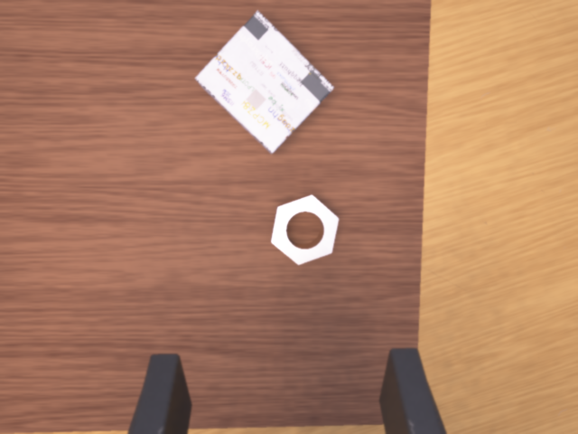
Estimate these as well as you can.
Measured in 3D, the distance from the nut at (315, 245) to point (190, 9) is 6.6 inches.
By my estimate, the nut at (315, 245) is 11.5 inches from the camera.
From the lens, the box at (264, 82) is about 10.4 inches away.
